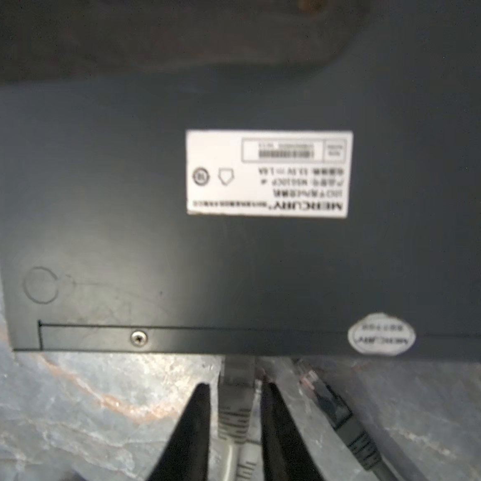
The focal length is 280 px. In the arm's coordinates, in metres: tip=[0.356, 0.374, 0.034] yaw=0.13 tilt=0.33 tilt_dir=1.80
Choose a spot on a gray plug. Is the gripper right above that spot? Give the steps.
Gray plug: at (237, 409)
Spot straight below the gripper: (231, 396)
Gap right in the picture ≈ 0.001 m
Gap up in the picture ≈ -0.004 m
Picture right, in the arm's axes = (cos(yaw), sin(yaw)) = (cos(0.13), sin(0.13)) = (0.992, 0.130)
Picture up, in the arm's axes = (-sin(yaw), cos(yaw)) = (-0.130, 0.992)
Move = gap right × picture right + gap up × picture up = 0.001 × (0.992, 0.130) + (-0.004) × (-0.130, 0.992) = (0.002, -0.004) m
Goal = tip + move = (0.356, 0.374) + (0.002, -0.004) = (0.358, 0.370) m
Length of the move = √(0.002² + (-0.004)²) = 0.004 m
Lined up (within 0.02 m)? 0.004 < 0.02, so yes
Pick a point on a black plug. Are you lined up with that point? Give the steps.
Black plug: at (328, 400)
Spot straight below the gripper: (231, 396)
Gap right in the picture ≈ 0.039 m
Gap up in the picture ≈ -0.013 m
Picture right, in the arm's axes = (cos(yaw), sin(yaw)) = (cos(0.13), sin(0.13)) = (0.992, 0.130)
Picture up, in the arm's axes = (-sin(yaw), cos(yaw)) = (-0.130, 0.992)
Move = gap right × picture right + gap up × picture up = 0.039 × (0.992, 0.130) + (-0.013) × (-0.130, 0.992) = (0.040, -0.008) m
Goal = tip + move = (0.356, 0.374) + (0.040, -0.008) = (0.396, 0.366) m
Length of the move = √(0.040² + (-0.008)²) = 0.041 m
Lined up (within 0.02 m)? 0.041 ≥ 0.02, so no
